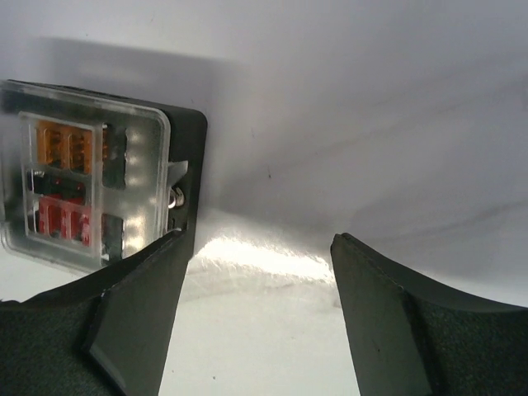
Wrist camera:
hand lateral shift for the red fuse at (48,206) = left: 4 inches
